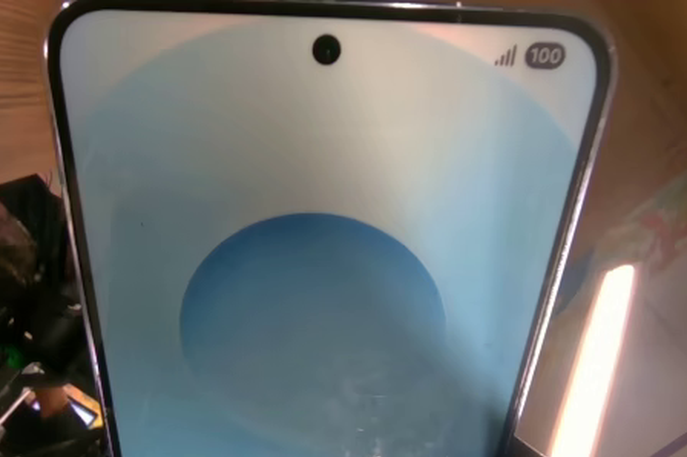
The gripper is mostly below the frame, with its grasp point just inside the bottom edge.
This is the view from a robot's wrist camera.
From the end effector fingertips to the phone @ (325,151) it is 2 in.
